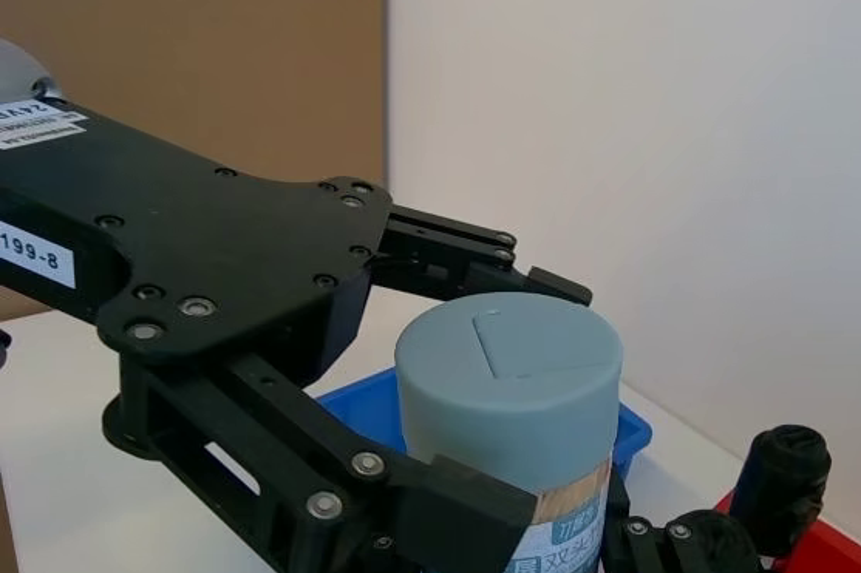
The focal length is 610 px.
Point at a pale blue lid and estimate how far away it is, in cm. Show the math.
Pixel: (510, 376)
Endpoints: (397, 378), (619, 402)
Size in the image = sqrt((619 - 397)^2 + (402 - 378)^2) = 223 px
Actual size: about 4.4 cm
Distance = focal length * actual size / size in the image = 610 * 4.4 / 223 = 12.0 cm
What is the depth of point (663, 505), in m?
0.482
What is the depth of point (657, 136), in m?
0.511
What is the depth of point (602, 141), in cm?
55.7
